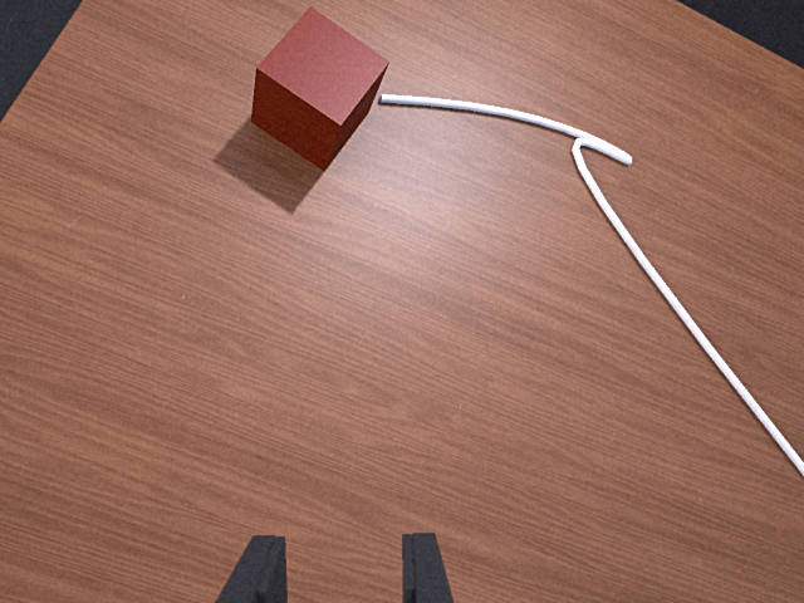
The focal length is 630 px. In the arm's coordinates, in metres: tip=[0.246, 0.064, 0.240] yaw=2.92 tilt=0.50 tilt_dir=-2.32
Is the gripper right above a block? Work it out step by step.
Block: at (315, 88)
Going straight down, the gripper lands at: (259, 520)
Error right in the picture ≈ 0.015 m
Error up in the picture ≈ 0.232 m
Picture right, in the arm's axes = (cos(yaw), sin(yaw)) = (cos(2.92), sin(2.92)) = (-0.976, 0.220)
Picture up, in the arm's axes = (-sin(yaw), cos(yaw)) = (-0.220, -0.976)
Move = error right × picture right + error up × picture up = 0.015 × (-0.976, 0.220) + 0.232 × (-0.220, -0.976) = (-0.066, -0.223) m
New position = tip + move = (0.246, 0.064) + (-0.066, -0.223) = (0.180, -0.159) m
Distance to move = √((-0.066)² + (-0.223)²) = 0.233 m
Lined up (within 0.02 m)? 0.233 ≥ 0.02, so no
